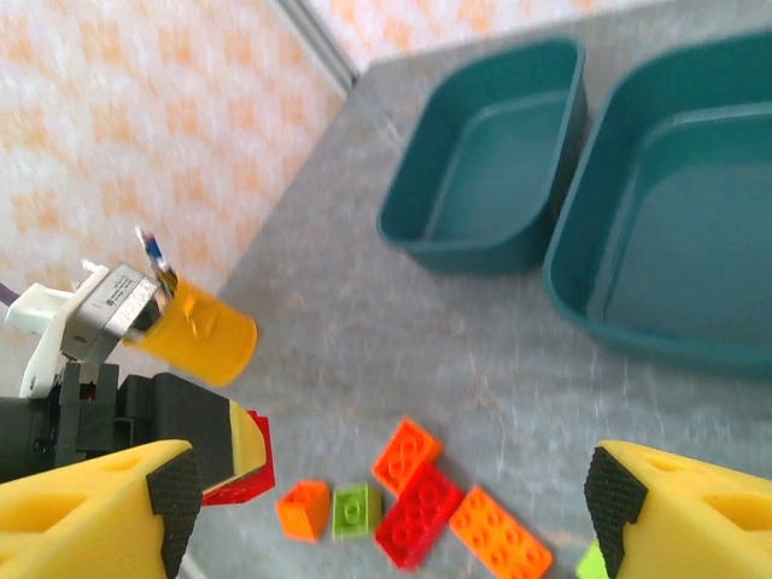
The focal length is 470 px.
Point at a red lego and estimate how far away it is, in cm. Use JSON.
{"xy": [411, 527], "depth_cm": 32.0}
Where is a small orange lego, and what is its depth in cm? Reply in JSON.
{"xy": [304, 507], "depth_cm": 36.2}
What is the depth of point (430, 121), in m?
0.50
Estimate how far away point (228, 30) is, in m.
0.69
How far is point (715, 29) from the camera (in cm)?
42.6
